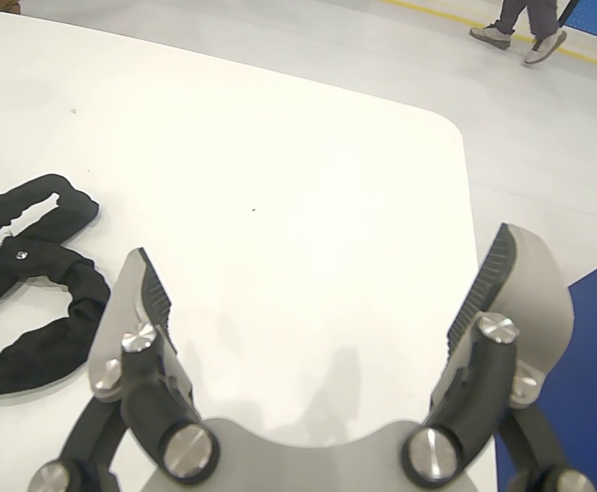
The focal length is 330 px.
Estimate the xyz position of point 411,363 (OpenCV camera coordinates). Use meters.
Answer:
(0.092, 0.091, 0.260)

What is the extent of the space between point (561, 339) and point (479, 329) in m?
0.02

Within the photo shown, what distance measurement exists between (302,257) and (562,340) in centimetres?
23.1

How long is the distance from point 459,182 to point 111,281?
377 millimetres

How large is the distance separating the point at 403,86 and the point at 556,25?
3.656ft

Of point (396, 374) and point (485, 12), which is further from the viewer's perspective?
point (485, 12)

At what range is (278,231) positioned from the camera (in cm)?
31.6

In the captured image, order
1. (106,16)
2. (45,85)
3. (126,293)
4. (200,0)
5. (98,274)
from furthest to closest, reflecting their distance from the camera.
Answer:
(200,0) → (106,16) → (45,85) → (98,274) → (126,293)

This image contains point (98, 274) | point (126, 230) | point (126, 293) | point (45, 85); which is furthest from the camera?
point (45, 85)

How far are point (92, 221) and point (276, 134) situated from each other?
22.0cm

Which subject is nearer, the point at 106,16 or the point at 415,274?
the point at 415,274

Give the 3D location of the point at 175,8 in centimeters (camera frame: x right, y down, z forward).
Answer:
(-72.6, -143.6, 188.5)

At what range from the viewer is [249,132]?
388 mm

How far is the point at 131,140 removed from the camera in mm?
360

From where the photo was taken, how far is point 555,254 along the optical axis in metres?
1.19

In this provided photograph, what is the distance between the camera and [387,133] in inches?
16.42

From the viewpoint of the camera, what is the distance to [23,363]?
0.21m

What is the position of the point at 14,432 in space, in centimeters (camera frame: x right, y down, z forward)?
(-18.0, 11.9, 20.6)

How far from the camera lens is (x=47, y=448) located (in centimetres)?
20.4

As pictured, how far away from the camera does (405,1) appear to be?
233.3cm

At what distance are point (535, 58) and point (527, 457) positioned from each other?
2774 millimetres

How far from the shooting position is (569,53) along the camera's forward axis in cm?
228.3
